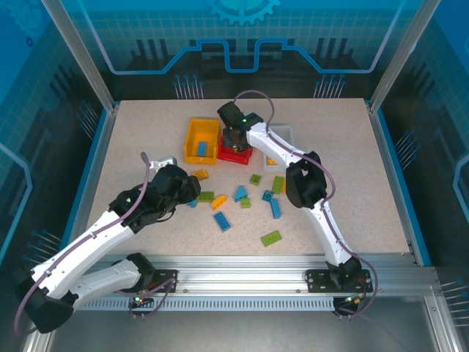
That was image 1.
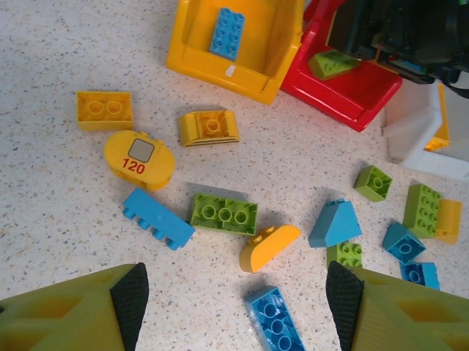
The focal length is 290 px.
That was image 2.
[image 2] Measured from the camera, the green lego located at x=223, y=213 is 0.279m away.
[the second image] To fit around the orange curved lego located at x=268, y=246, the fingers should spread 0.026m.
